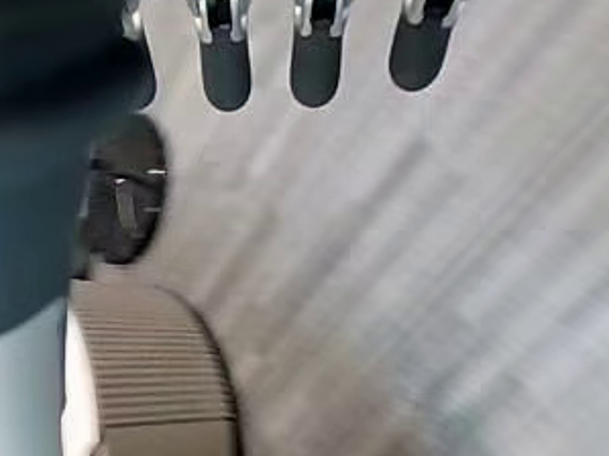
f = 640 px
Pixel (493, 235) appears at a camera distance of 73.4 cm.
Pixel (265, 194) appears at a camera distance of 96.3 cm.
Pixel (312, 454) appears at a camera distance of 85.4 cm.
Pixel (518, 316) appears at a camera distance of 70.9 cm.
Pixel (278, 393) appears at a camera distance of 90.3 cm.
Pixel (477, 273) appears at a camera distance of 74.2 cm.
